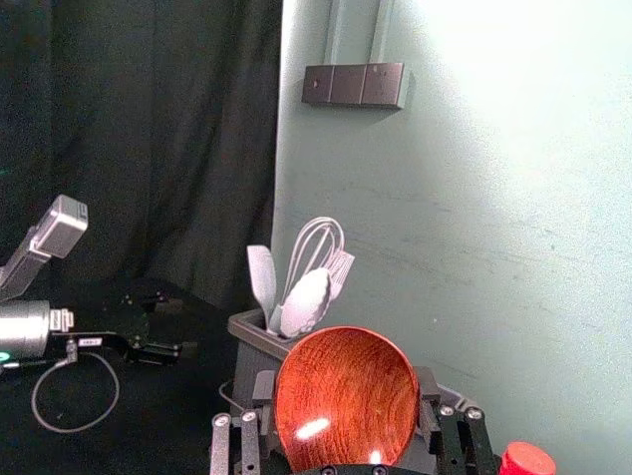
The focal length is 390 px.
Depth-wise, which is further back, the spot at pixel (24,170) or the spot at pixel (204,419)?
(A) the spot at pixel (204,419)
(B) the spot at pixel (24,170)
B
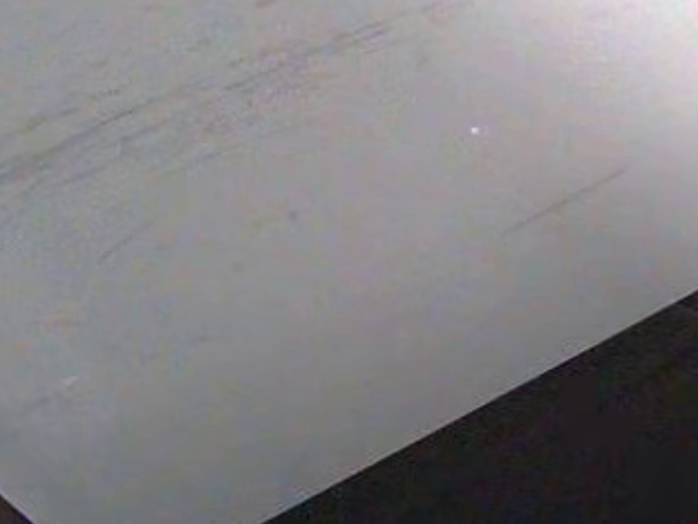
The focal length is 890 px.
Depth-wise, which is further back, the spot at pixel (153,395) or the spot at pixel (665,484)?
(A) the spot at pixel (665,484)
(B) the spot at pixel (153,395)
B
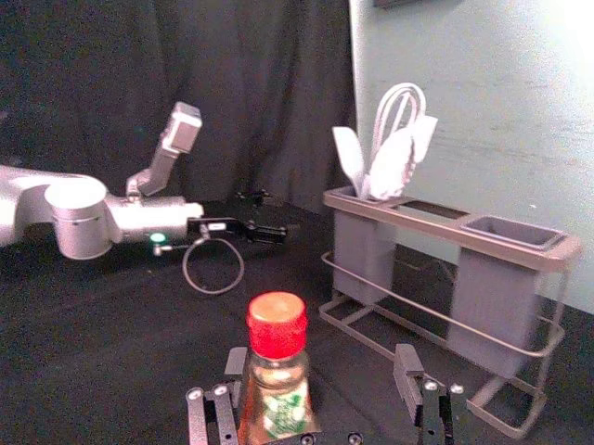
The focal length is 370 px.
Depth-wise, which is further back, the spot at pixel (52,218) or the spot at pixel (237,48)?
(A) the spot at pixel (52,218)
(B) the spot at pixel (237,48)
B
